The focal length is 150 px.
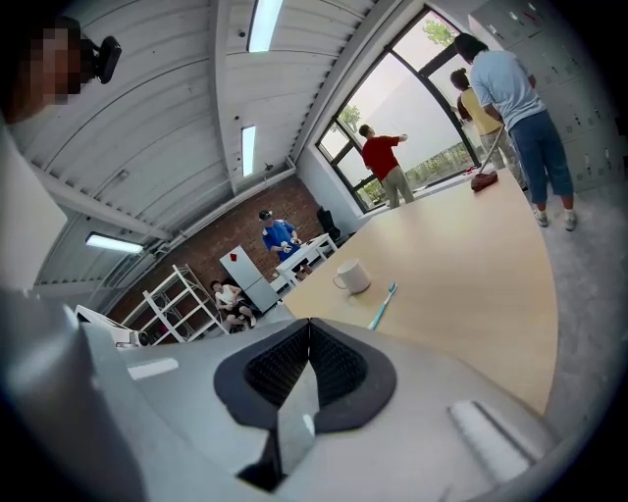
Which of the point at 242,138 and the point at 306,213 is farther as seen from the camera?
the point at 306,213

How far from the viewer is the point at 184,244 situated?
2824 millimetres

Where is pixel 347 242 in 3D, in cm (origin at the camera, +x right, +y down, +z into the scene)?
(24.9, -2.9, 102.6)

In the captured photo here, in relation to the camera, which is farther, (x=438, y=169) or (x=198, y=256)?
(x=198, y=256)

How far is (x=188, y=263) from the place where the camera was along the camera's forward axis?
282.4 centimetres

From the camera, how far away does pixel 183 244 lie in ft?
9.234

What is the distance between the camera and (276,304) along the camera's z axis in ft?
9.608

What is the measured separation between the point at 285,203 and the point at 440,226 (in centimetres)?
376.8

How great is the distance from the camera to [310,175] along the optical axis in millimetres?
3625

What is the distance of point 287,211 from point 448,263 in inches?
150.52

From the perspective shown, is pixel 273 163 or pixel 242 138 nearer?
pixel 242 138

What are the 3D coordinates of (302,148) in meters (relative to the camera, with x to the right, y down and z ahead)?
(-0.233, -2.359, 3.174)

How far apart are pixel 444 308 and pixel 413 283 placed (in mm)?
112

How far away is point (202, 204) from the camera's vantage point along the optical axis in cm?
274.2

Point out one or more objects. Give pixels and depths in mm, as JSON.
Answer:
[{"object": "cup", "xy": [352, 276], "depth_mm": 425}]

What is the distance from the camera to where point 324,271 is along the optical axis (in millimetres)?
833

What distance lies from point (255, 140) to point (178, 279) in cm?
328.5

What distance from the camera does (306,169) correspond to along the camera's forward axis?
11.683ft
